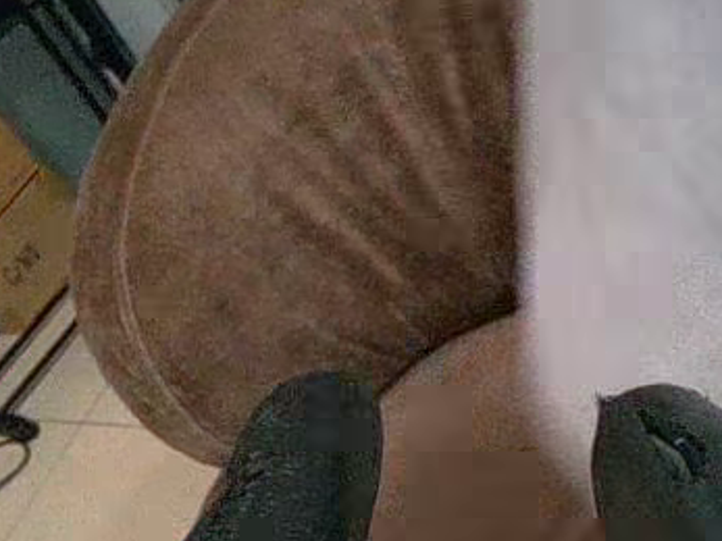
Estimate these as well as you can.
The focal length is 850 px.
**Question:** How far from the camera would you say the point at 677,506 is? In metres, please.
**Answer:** I'd say 0.072 m.

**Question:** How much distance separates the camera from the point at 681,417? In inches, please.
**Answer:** I'd say 3.2 in.

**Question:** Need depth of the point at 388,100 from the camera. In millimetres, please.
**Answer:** Estimated at 634 mm.

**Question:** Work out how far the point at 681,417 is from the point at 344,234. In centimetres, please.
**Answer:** That's roughly 57.3 cm.

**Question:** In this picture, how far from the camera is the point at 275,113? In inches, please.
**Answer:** It's about 24.8 in away.

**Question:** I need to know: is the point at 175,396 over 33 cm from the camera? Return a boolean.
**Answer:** True

